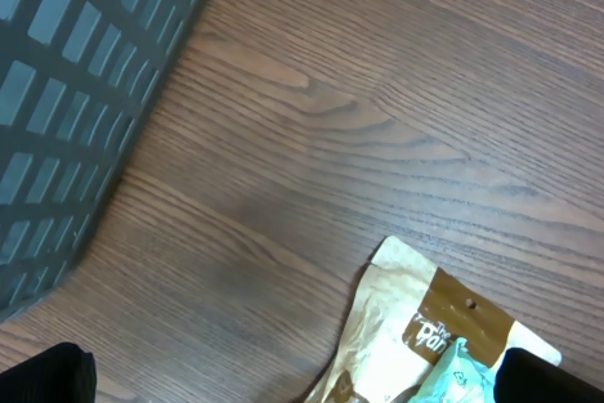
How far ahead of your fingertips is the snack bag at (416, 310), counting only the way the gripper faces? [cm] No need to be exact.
18
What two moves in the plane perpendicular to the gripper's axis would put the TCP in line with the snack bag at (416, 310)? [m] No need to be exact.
right 0.10, down 0.12
